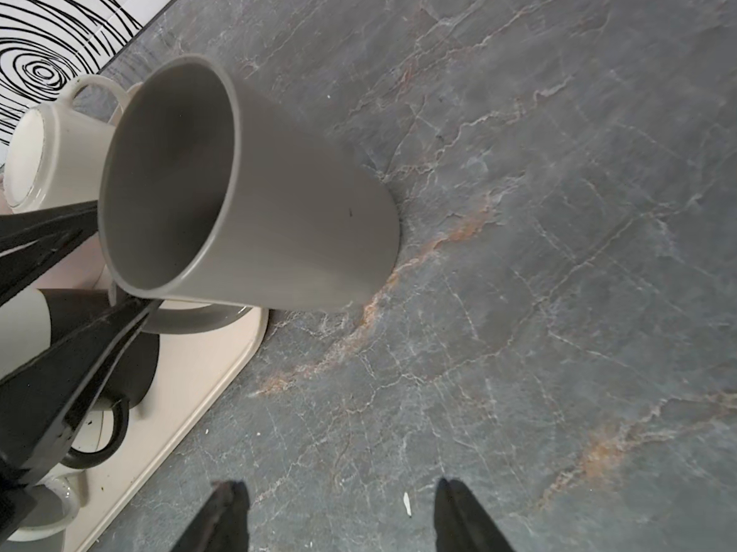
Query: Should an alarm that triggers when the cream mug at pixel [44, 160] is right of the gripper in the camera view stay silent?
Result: yes
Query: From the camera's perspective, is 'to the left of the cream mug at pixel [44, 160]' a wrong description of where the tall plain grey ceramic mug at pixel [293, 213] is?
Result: yes
